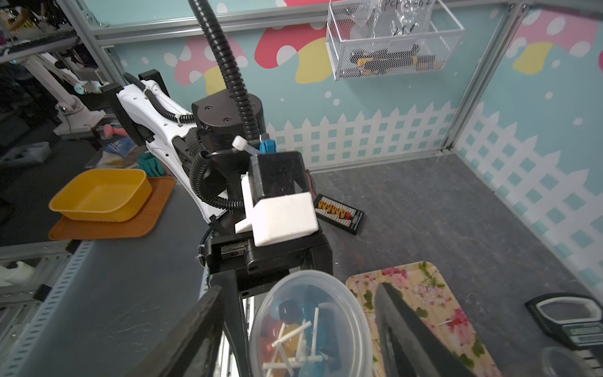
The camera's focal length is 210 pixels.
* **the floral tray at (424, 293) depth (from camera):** 45.5 centimetres
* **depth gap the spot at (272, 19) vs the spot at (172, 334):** 42.0 centimetres
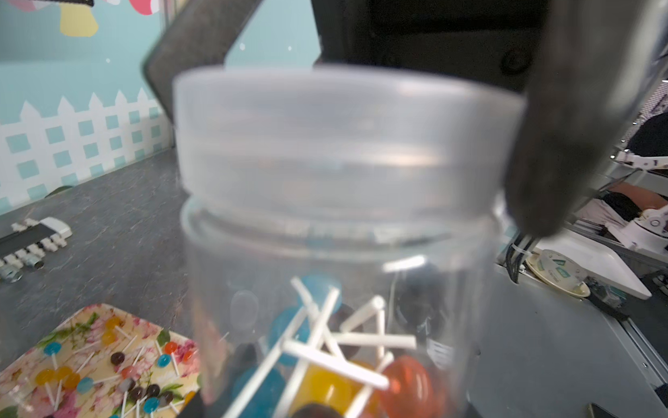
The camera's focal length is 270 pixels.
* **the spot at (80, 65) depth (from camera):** 53.9 centimetres
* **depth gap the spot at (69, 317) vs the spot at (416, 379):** 29.1 centimetres
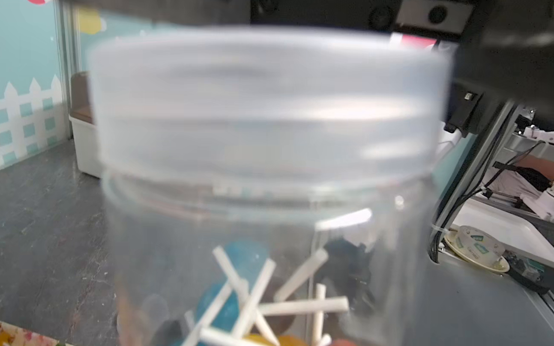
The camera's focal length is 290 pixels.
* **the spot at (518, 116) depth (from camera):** 63.5 centimetres
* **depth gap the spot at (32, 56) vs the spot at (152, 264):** 58.7 centimetres
